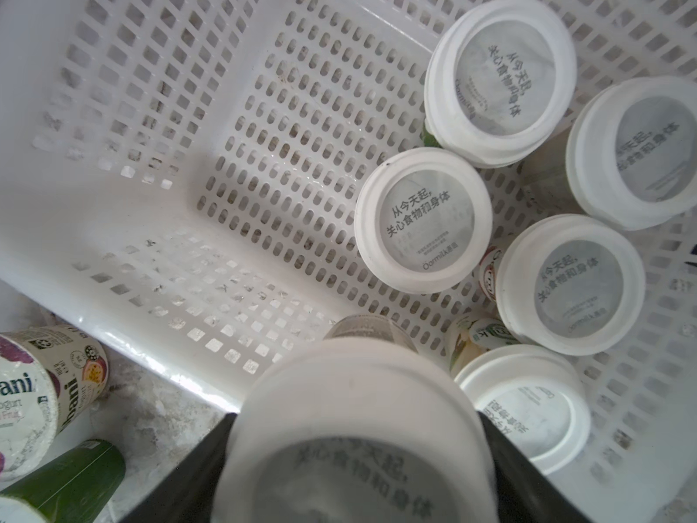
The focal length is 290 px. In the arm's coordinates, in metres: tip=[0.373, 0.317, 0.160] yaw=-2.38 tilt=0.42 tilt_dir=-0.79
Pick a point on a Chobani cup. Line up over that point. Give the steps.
Chobani cup: pixel (24, 380)
Going straight down, the gripper lands at: (359, 321)
Gap right in the picture ≈ -0.212 m
Gap up in the picture ≈ -0.026 m
Picture right, in the arm's axes = (cos(yaw), sin(yaw)) = (cos(-2.38), sin(-2.38)) = (-0.724, -0.690)
Picture up, in the arm's axes = (-sin(yaw), cos(yaw)) = (0.690, -0.724)
Move = gap right · picture right + gap up · picture up = -0.212 · (-0.724, -0.690) + (-0.026) · (0.690, -0.724) = (0.136, 0.165) m
Target = tip + move = (0.373, 0.317) + (0.136, 0.165) = (0.509, 0.482) m
Length of the move = √(0.136² + 0.165²) = 0.214 m
Lined up already (within 0.02 m)? 0.214 ≥ 0.02, so no
